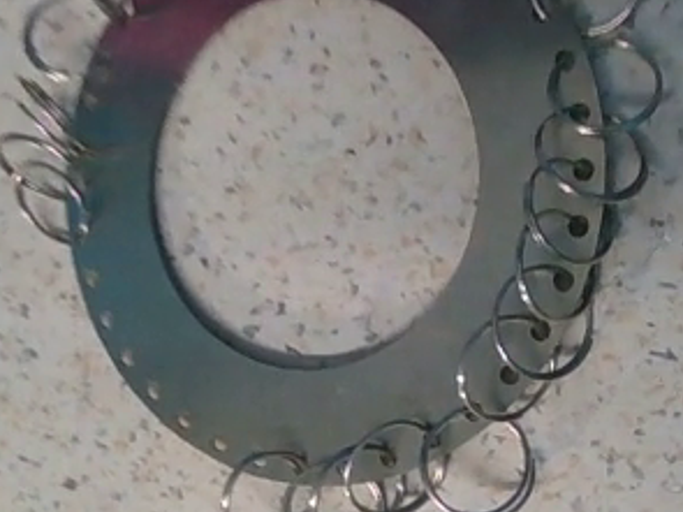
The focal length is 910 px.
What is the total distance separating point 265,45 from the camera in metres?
0.221

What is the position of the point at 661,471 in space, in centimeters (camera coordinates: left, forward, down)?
(-6.5, 17.7, 4.4)

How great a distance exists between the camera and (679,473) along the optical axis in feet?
0.575

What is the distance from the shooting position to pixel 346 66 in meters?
0.211

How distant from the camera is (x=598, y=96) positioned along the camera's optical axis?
0.184 meters

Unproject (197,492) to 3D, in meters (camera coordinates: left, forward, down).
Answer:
(0.036, 0.228, 0.059)

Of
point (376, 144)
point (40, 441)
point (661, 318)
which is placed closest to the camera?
point (661, 318)

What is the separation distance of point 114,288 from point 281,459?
65mm

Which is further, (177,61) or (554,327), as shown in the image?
(177,61)

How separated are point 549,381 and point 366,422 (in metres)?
0.042

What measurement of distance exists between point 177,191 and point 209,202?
1.0 centimetres

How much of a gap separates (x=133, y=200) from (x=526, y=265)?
10.6cm

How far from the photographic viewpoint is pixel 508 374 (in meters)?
0.188

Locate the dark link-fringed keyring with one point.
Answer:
(526, 186)

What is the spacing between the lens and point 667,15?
17.9 cm

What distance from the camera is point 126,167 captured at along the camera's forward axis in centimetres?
23.9

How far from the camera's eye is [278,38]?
22.0cm

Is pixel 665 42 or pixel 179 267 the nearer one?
pixel 665 42
